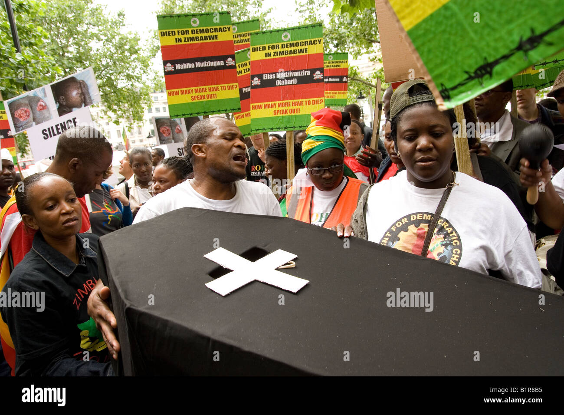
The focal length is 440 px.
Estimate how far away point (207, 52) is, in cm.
228.3
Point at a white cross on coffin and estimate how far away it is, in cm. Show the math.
Position in the image: (253, 271)
Edges: (203, 255), (308, 281)
Apparent size = sqrt((308 - 203)**2 + (281 - 255)**2) = 108 px
Actual size ~ 24.4 cm
Distance = focal length * actual size / apparent size = 440 * 24.4 / 108 = 99.4 cm
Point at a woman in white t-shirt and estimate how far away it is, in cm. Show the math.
Position in the image: (426, 186)
Edges: (391, 101), (529, 286)
Apparent size = sqrt((529 - 391)**2 + (286 - 101)**2) = 231 px
Actual size ~ 60.8 cm
Distance = focal length * actual size / apparent size = 440 * 60.8 / 231 = 115.8 cm
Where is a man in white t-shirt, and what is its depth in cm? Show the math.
Position in the image: (198, 193)
Edges: (96, 325), (244, 140)
Apparent size = sqrt((244 - 96)**2 + (325 - 140)**2) = 237 px
Actual size ~ 80.1 cm
Distance = focal length * actual size / apparent size = 440 * 80.1 / 237 = 148.7 cm
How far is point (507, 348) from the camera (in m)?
0.803
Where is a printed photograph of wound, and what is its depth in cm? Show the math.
Position in the image: (73, 92)
Edges: (56, 105), (93, 78)
Apparent size = sqrt((93 - 56)**2 + (105 - 78)**2) = 46 px
Actual size ~ 27.2 cm
Distance = focal length * actual size / apparent size = 440 * 27.2 / 46 = 260.2 cm
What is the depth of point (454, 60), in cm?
64.6
